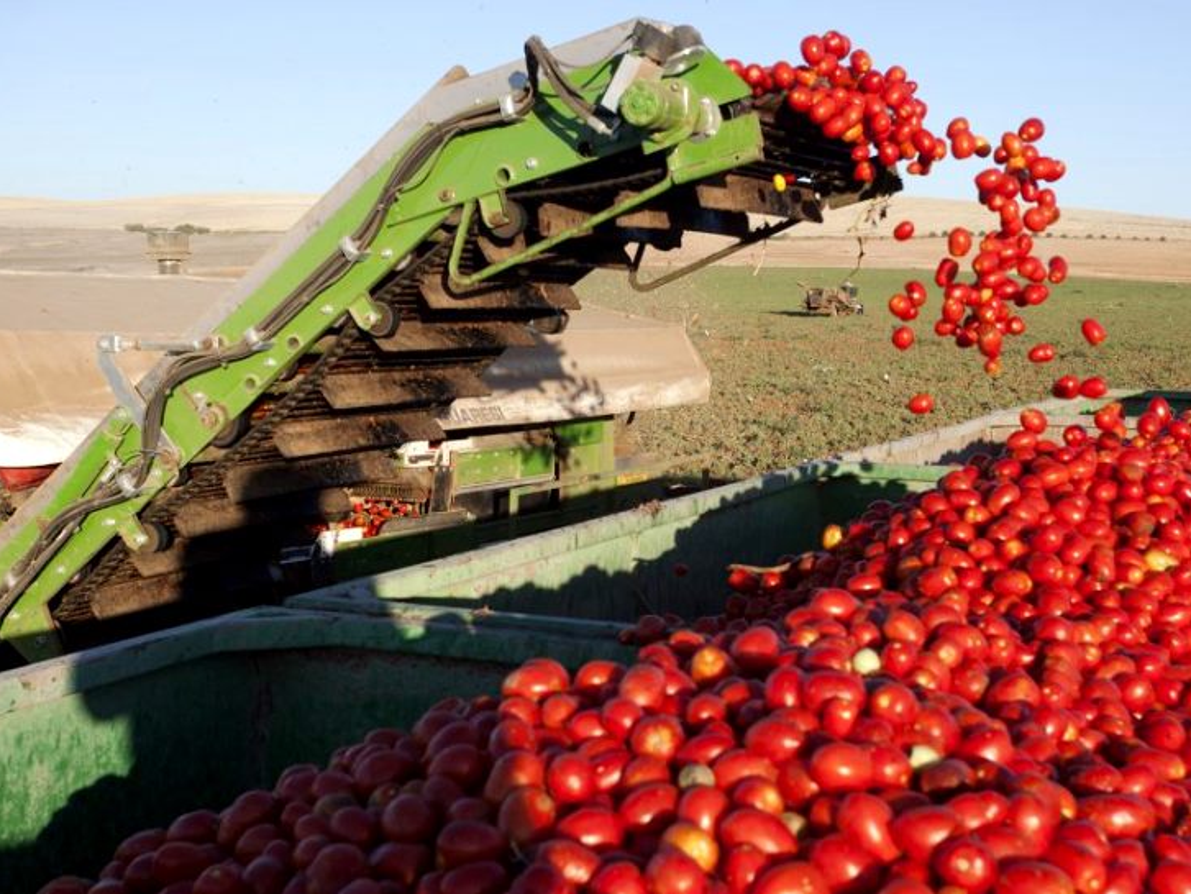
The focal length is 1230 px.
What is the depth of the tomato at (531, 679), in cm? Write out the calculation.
Edges: (501, 692), (567, 670)
True span ≈ 14.4 cm
Span in the image = √((567 − 501)² + (692 − 670)²) = 70 px
Distance from the camera = focal length × true span ÷ span in the image = 1230 × 14.4 ÷ 70 = 253.0 cm
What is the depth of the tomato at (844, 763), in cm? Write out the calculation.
Edges: (808, 767), (872, 767)
True span ≈ 10.6 cm
Span in the image = 872 − 808 = 64 px
Distance from the camera = focal length × true span ÷ span in the image = 1230 × 10.6 ÷ 64 = 203.7 cm
